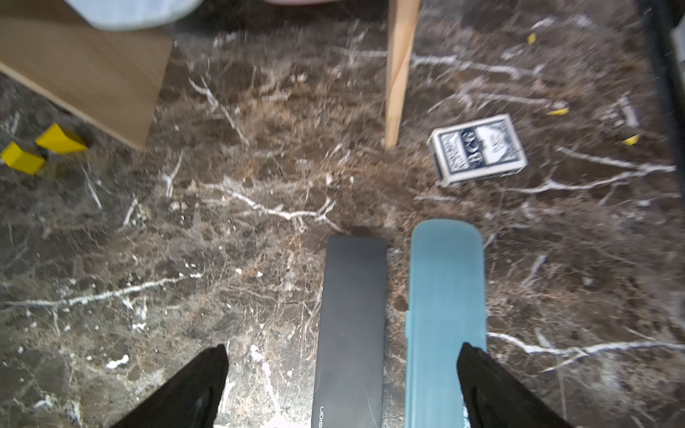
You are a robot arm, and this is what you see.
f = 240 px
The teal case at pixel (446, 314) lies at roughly 250 mm from the camera.
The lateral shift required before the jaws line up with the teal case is 110 mm right.
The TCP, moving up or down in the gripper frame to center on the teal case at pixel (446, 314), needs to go 106 mm down.
